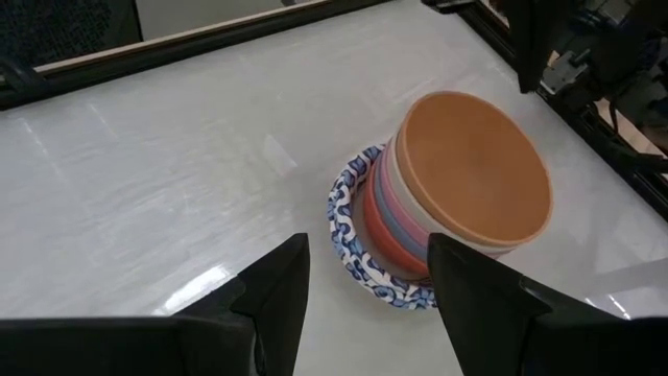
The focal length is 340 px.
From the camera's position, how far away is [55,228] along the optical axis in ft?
0.991

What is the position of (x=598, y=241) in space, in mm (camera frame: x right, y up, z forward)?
(419, -82, 535)

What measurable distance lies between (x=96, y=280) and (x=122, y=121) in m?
0.176

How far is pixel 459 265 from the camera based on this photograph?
0.083m

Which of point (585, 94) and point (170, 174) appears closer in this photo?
point (170, 174)

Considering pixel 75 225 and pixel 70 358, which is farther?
pixel 75 225

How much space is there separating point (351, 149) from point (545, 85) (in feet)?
1.508

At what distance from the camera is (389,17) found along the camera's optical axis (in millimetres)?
647

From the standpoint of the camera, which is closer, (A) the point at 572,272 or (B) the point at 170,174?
(B) the point at 170,174

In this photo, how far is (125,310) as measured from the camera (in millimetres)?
290

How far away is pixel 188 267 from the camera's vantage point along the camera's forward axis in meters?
0.323

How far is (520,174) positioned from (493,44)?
53.0cm

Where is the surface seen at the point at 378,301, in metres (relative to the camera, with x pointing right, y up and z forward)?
(0.045, -0.121, 0.370)

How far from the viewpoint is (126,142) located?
363 mm

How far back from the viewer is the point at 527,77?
0.274 meters

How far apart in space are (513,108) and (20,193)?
727 mm

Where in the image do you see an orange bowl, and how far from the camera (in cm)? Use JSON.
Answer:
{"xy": [475, 167], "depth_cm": 33.7}

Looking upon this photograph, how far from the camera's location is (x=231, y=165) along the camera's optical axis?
389mm
